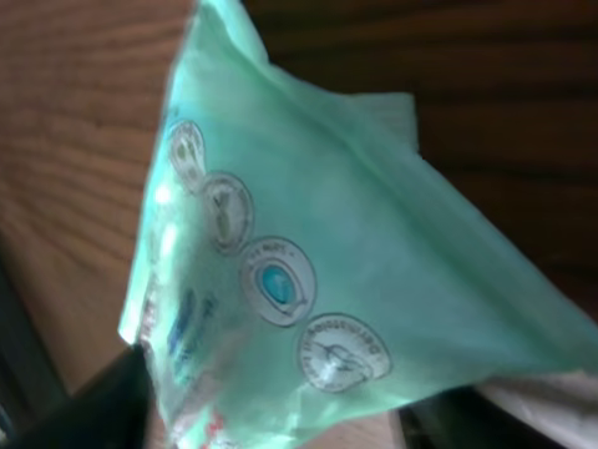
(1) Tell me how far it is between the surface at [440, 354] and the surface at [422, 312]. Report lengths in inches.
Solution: 0.3 in.
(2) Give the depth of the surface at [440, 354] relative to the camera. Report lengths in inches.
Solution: 2.6 in.
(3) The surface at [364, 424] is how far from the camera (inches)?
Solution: 4.4 in.
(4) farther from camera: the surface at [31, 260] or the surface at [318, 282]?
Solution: The surface at [31, 260].
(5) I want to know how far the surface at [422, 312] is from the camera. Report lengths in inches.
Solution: 2.6 in.
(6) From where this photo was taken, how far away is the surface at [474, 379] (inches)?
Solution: 2.6 in.
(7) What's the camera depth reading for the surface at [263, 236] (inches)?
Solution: 2.7 in.
